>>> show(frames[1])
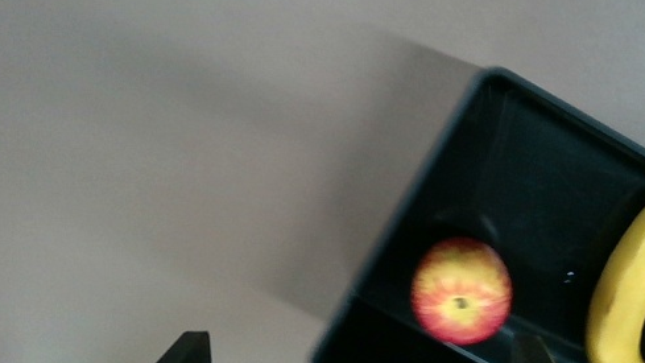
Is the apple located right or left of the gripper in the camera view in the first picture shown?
Right.
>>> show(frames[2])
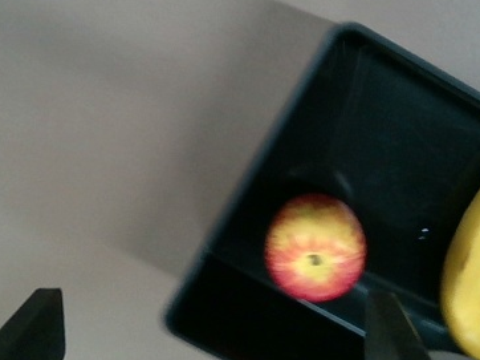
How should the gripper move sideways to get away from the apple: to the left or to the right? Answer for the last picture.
Left.
